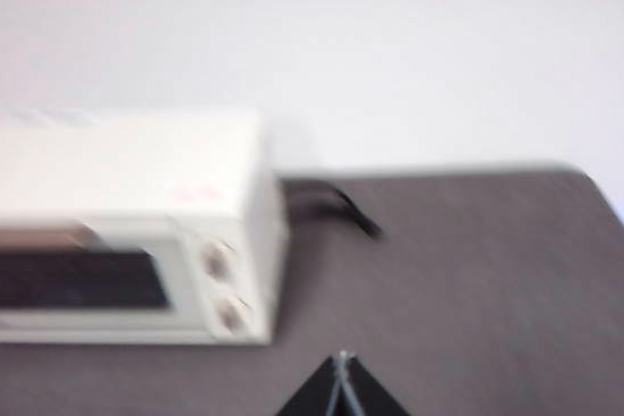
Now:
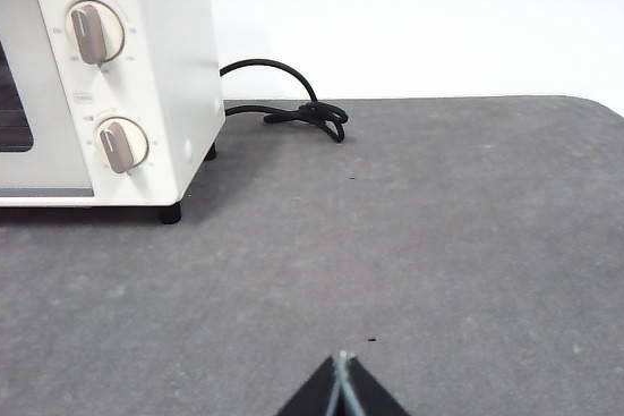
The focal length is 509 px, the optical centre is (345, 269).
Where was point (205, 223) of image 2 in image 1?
[283, 343]
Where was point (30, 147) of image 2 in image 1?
[175, 313]
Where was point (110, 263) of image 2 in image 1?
[226, 386]
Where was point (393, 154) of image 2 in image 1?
[415, 256]
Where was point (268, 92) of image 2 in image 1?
[312, 172]
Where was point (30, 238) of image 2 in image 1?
[168, 361]
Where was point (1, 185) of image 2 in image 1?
[150, 332]
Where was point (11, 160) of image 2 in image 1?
[158, 320]
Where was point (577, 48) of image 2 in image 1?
[573, 134]
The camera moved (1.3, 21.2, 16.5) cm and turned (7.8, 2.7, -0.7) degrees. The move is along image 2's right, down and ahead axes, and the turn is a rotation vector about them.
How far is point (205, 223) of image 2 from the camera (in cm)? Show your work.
In image 1: (283, 343)
Lens distortion: small
Corrected for the turn = (283, 343) rotated by (-7.8, -2.7, 0.7) degrees = (255, 415)
Shift in y = 415 - 223 = 192 px
Pixels from centre = 415 - 269 = 146 px
Depth = (focal length * move down - pixels from centre * move ahead) / shift = (509 * 21.2 - 146 * 16.5) / 192 = (10790.8 - 2409) / 192 = 8381.8 / 192 = 43.7 cm
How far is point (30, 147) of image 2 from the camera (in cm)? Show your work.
In image 1: (175, 313)
Lens distortion: small
Corrected for the turn = (175, 313) rotated by (-7.8, -2.7, 0.7) degrees = (143, 383)
Shift in y = 383 - 147 = 236 px
Pixels from centre = 383 - 269 = 114 px
Depth = (focal length * move down - pixels from centre * move ahead) / shift = (509 * 21.2 - 114 * 16.5) / 236 = (10790.8 - 1881) / 236 = 8909.8 / 236 = 37.8 cm
